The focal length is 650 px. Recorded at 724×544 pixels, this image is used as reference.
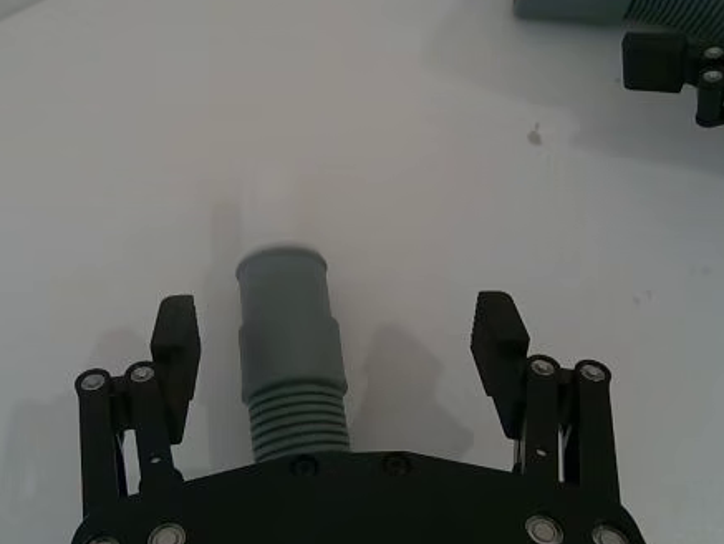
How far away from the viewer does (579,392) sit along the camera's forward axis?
0.15 meters

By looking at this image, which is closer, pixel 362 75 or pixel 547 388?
pixel 547 388

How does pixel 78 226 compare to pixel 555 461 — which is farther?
pixel 78 226

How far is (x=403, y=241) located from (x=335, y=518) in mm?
127

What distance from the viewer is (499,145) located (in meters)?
0.25

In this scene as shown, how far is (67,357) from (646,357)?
0.611 ft

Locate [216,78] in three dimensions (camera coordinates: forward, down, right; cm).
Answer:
(25.5, -7.7, -5.9)

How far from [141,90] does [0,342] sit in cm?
11.2

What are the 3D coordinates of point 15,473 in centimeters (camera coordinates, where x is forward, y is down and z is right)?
(18.2, 5.8, -10.0)

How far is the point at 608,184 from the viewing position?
0.821 feet

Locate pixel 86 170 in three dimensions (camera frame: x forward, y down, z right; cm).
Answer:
(23.4, -3.8, -10.3)

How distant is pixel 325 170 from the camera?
0.768ft

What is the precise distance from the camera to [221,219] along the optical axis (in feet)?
0.75

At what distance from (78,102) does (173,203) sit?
65 mm

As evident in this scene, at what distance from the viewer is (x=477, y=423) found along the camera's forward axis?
203 millimetres

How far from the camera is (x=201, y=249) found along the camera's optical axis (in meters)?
0.22

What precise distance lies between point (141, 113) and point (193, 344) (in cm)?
12.5

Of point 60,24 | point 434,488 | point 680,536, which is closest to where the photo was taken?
point 434,488

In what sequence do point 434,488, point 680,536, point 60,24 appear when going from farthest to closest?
point 60,24
point 680,536
point 434,488

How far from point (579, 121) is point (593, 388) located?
0.14m

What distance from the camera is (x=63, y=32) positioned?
10.53 inches

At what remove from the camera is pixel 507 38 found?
0.28 m
